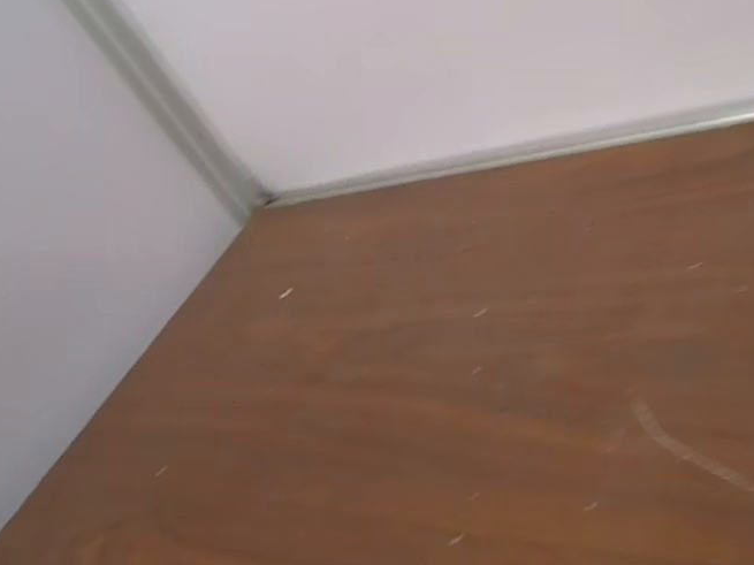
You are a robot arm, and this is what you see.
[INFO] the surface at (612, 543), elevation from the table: 0.0 in
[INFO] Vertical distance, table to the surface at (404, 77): 3.8 in
